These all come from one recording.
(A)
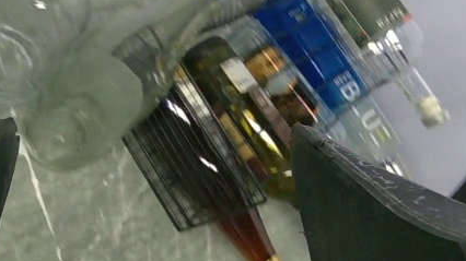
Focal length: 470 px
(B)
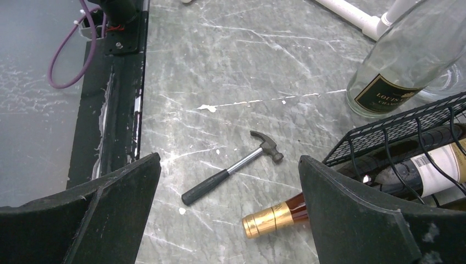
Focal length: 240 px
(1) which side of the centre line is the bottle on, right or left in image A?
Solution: left
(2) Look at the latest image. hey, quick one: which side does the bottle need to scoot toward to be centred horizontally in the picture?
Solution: left
